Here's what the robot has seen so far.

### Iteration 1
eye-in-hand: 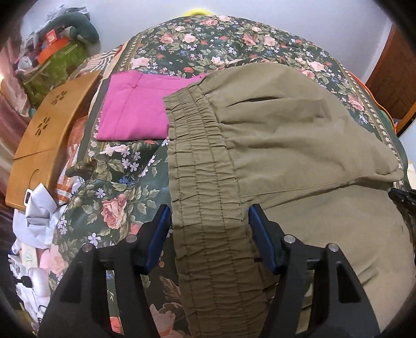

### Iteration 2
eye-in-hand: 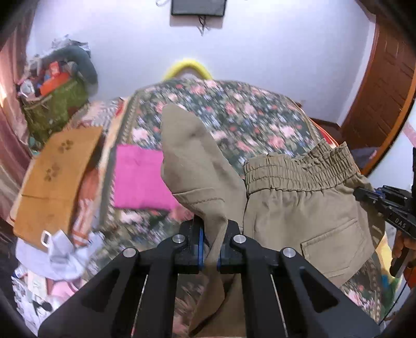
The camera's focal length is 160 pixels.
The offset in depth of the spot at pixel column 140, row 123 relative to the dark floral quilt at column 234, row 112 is -104 mm.
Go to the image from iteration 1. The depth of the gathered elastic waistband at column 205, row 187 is 116 mm.
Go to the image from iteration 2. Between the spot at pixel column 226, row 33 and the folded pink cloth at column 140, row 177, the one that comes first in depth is the folded pink cloth at column 140, row 177.
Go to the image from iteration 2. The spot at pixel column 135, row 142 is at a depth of 435 mm.
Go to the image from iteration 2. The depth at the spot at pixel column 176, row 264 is 67 mm.
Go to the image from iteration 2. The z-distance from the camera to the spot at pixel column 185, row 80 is 627 mm.
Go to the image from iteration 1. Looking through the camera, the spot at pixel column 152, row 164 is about 158 mm away.
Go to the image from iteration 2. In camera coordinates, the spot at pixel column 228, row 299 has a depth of 91 mm.
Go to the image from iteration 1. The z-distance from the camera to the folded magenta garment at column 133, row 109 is 247 mm.
